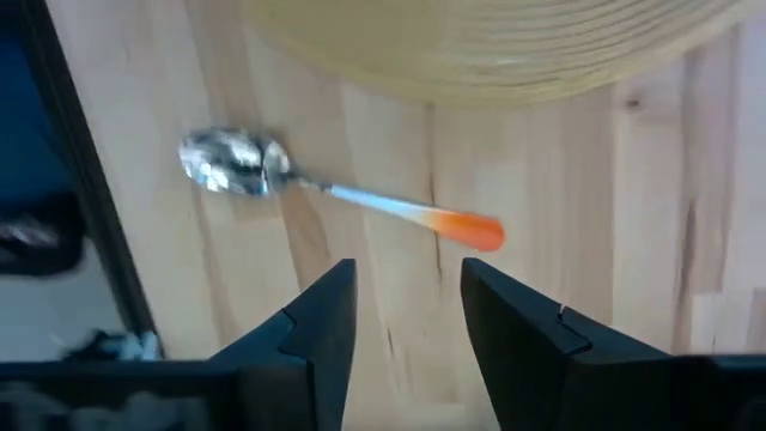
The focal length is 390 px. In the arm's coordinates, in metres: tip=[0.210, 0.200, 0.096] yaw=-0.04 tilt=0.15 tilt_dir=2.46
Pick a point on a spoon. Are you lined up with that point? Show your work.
Spoon: at (235, 161)
Spot straight below the gripper: (424, 195)
Error right in the picture: about -0.096 m
Error up in the picture: about 0.019 m
Picture right, in the arm's axes = (cos(yaw), sin(yaw)) = (cos(-0.04), sin(-0.04)) = (0.999, -0.040)
Picture up, in the arm's axes = (-sin(yaw), cos(yaw)) = (0.040, 0.999)
Move = error right * picture right + error up * picture up = -0.096 * (0.999, -0.040) + 0.019 * (0.040, 0.999) = (-0.095, 0.023) m
New position = tip + move = (0.210, 0.200) + (-0.095, 0.023) = (0.115, 0.223) m
Length of the move = sqrt((-0.095)^2 + 0.023^2) = 0.098 m
Lined up (within 0.02 m)? 0.098 >= 0.02, so no
